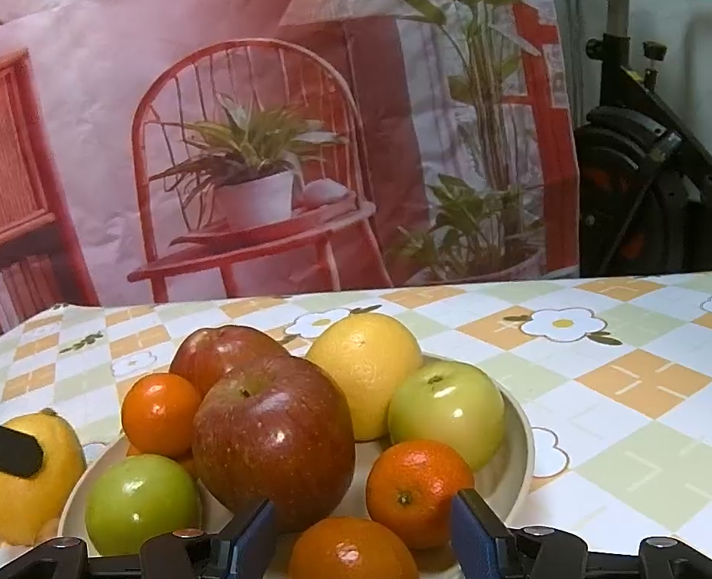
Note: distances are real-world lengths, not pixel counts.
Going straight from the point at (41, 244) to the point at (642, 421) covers 35.1 inches.
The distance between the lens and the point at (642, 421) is 9.0 inches.
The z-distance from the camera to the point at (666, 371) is 10.4 inches.
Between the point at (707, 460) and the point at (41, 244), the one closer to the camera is the point at (707, 460).
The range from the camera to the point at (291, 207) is 38.9 inches.
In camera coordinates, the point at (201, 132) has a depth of 35.4 inches.
